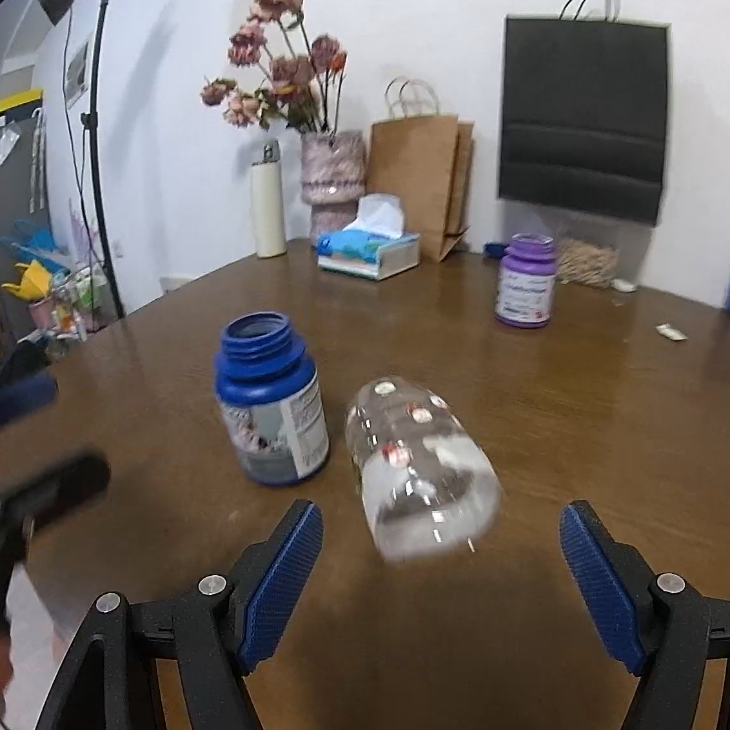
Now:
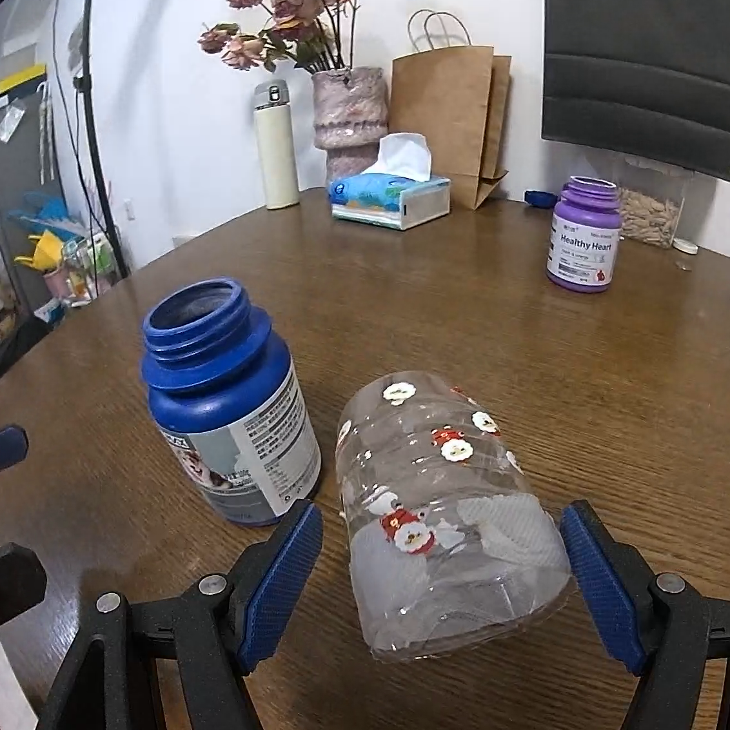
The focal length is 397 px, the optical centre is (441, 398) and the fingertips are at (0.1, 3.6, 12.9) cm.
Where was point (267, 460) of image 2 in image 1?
[299, 430]
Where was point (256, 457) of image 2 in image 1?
[293, 427]
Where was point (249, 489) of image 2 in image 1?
[284, 454]
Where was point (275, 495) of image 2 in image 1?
[301, 459]
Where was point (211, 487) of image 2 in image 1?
[256, 451]
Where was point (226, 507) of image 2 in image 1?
[263, 469]
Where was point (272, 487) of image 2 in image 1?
[300, 452]
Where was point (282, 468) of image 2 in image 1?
[307, 439]
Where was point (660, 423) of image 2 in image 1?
[605, 431]
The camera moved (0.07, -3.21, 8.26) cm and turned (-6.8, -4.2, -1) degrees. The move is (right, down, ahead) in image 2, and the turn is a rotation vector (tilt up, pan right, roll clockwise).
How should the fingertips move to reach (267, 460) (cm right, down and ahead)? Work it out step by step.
Same point in image 1: (299, 430)
Lens distortion: small
Corrected for the turn = (299, 430) rotated by (6.8, 4.2, 1) degrees = (331, 380)
Parallax in y = 380 - 460 = -80 px
Pixels from centre = 380 - 398 = -18 px
Depth = (focal length * move down - pixels from centre * move ahead) / parallax = (397 * (-3.21) - (-18) * 8.26) / (-80) = (-1274.37 - (-148.68)) / (-80) = -1125.69 / (-80) = 14.1 cm
Right of the camera: about -6.6 cm
Down from the camera: about 2.4 cm
Offset = (right, down, depth) - fingertips = (-6.6, 2.4, 14.1) - (0.1, 3.6, 12.9) = (-6.7, -1.2, 1.2) cm
Would closing now pinch that exact spot? no
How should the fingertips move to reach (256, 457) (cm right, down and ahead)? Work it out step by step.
Same point in image 1: (293, 427)
Lens distortion: large, but it mostly cancels out here
Corrected for the turn = (293, 427) rotated by (6.8, 4.2, 1) degrees = (325, 377)
Parallax in y = 377 - 457 = -80 px
Pixels from centre = 377 - 398 = -21 px
Depth = (focal length * move down - pixels from centre * move ahead) / parallax = (397 * (-3.21) - (-21) * 8.26) / (-80) = (-1274.37 - (-173.46)) / (-80) = -1100.91 / (-80) = 13.8 cm
Right of the camera: about -7.0 cm
Down from the camera: about 2.2 cm
Offset = (right, down, depth) - fingertips = (-7.0, 2.2, 13.8) - (0.1, 3.6, 12.9) = (-7.1, -1.4, 0.9) cm
Would closing now pinch that exact spot? no
